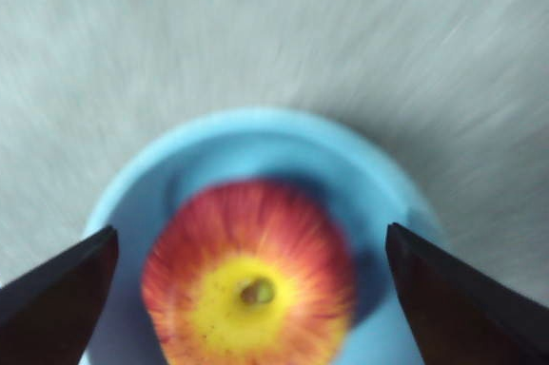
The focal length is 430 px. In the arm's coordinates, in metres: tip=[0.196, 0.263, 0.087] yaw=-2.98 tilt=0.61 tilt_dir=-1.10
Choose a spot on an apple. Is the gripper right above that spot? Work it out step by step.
Apple: pixel (247, 278)
Going straight down, the gripper lands at: (255, 238)
Offset right in the image ~ -0.003 m
Offset up in the image ~ -0.012 m
Image right, in the arm's axes = (cos(yaw), sin(yaw)) = (cos(-2.98), sin(-2.98)) = (-0.987, -0.161)
Image up, in the arm's axes = (-sin(yaw), cos(yaw)) = (0.161, -0.987)
Move = offset right * image right + offset up * image up = -0.003 * (-0.987, -0.161) + (-0.012) * (0.161, -0.987) = (0.001, 0.012) m
New position = tip + move = (0.196, 0.263) + (0.001, 0.012) = (0.197, 0.275) m
Length of the move = sqrt(0.001**2 + 0.012**2) = 0.012 m
Lined up (within 0.02 m)? 0.012 < 0.02, so yes
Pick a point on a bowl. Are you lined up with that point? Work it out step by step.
Bowl: pixel (306, 150)
Going straight down, the gripper lands at: (255, 238)
Offset right in the image ~ 0.012 m
Offset up in the image ~ 0.031 m
Image right, in the arm's axes = (cos(yaw), sin(yaw)) = (cos(-2.98), sin(-2.98)) = (-0.987, -0.161)
Image up, in the arm's axes = (-sin(yaw), cos(yaw)) = (0.161, -0.987)
Move = offset right * image right + offset up * image up = 0.012 * (-0.987, -0.161) + 0.031 * (0.161, -0.987) = (-0.007, -0.033) m
New position = tip + move = (0.196, 0.263) + (-0.007, -0.033) = (0.189, 0.230) m
Length of the move = sqrt((-0.007)**2 + (-0.033)**2) = 0.034 m
Lined up (within 0.02 m)? 0.034 >= 0.02, so no
